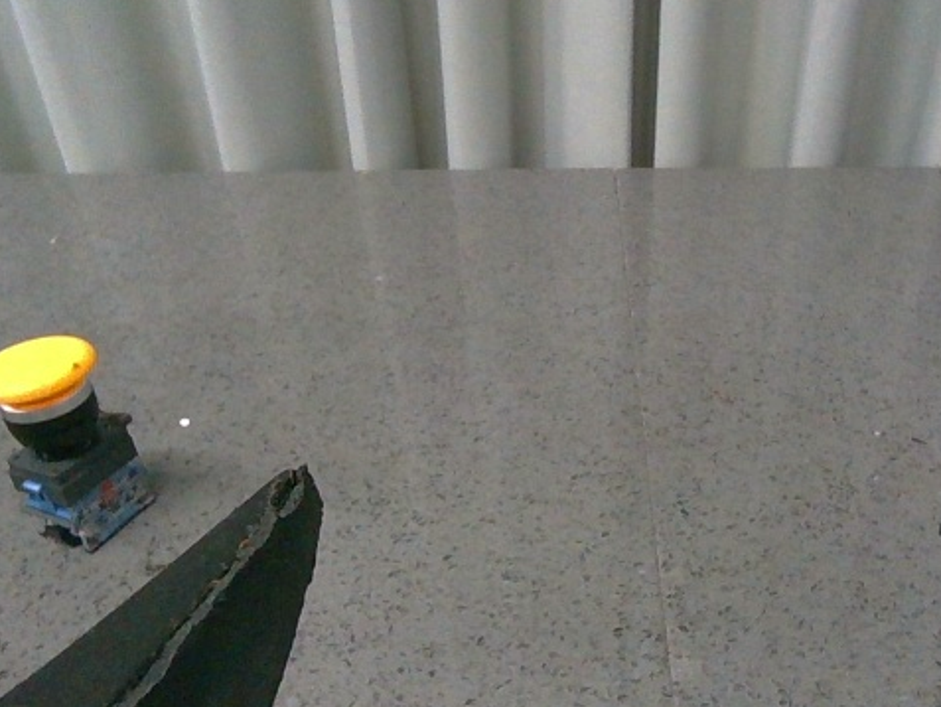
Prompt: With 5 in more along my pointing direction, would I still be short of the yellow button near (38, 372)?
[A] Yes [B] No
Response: A

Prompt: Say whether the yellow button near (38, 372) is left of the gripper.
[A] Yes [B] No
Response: A

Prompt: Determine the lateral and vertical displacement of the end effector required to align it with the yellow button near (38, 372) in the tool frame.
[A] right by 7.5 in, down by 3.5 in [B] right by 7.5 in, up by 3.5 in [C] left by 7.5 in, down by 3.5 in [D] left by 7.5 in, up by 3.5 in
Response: C

